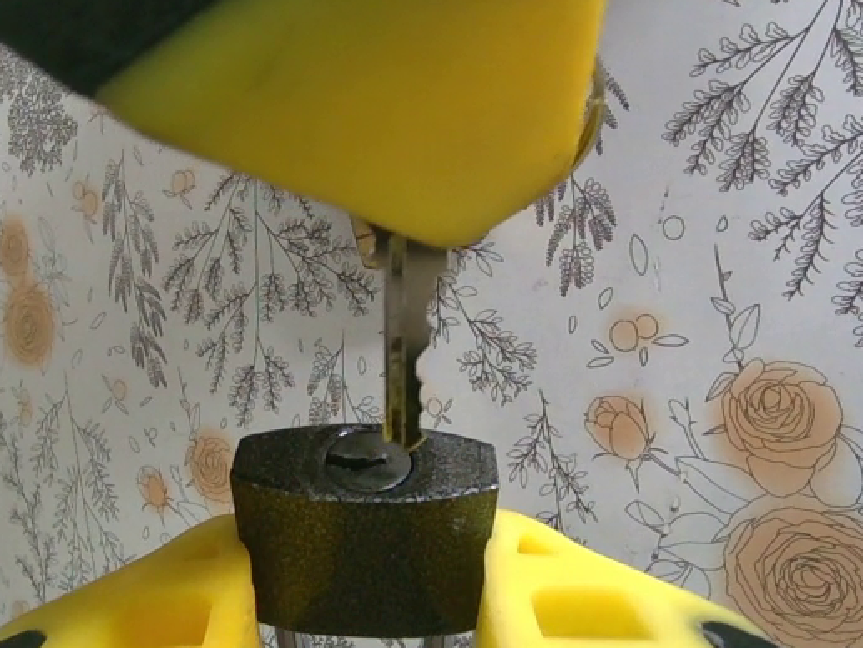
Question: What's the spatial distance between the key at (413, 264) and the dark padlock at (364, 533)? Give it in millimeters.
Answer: 32 mm

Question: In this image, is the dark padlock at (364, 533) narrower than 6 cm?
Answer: yes

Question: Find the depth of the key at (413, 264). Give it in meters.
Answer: The camera is 0.067 m from the key at (413, 264).

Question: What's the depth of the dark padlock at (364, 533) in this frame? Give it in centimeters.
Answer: Around 7.5 cm.

